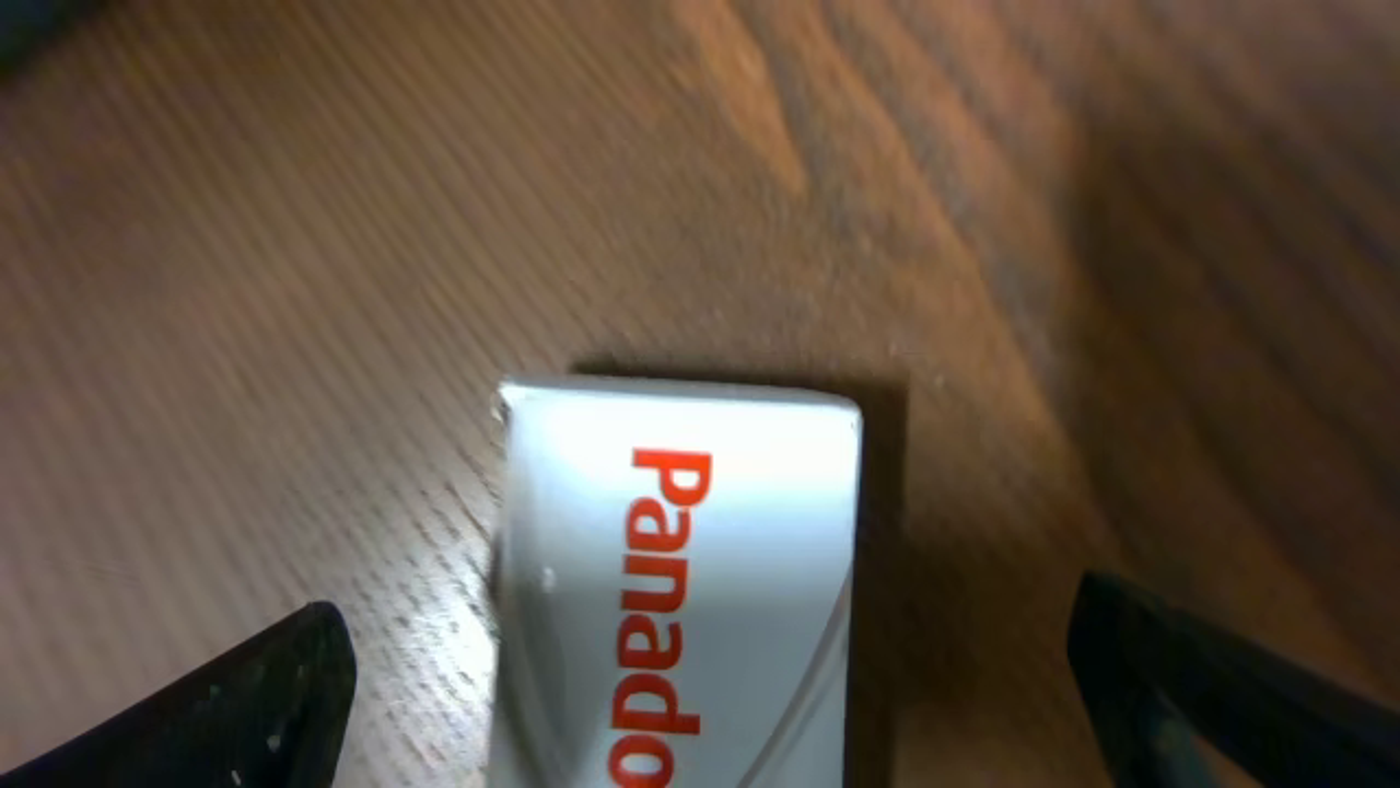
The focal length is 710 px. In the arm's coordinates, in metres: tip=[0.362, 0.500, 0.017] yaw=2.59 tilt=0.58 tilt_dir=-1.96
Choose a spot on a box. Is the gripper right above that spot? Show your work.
Box: pixel (672, 559)
Spot straight below the gripper: (691, 651)
Gap right in the image ≈ -0.001 m
Gap up in the image ≈ 0.013 m
Image right, in the arm's axes = (cos(yaw), sin(yaw)) = (cos(2.59), sin(2.59)) = (-0.852, 0.524)
Image up, in the arm's axes = (-sin(yaw), cos(yaw)) = (-0.524, -0.852)
Move = gap right * image right + gap up * image up = -0.001 * (-0.852, 0.524) + 0.013 * (-0.524, -0.852) = (-0.006, -0.012) m
Target = tip + move = (0.362, 0.500) + (-0.006, -0.012) = (0.356, 0.488) m
Length of the move = sqrt((-0.006)^2 + (-0.012)^2) = 0.013 m
Lined up (within 0.02 m)? 0.013 < 0.02, so yes
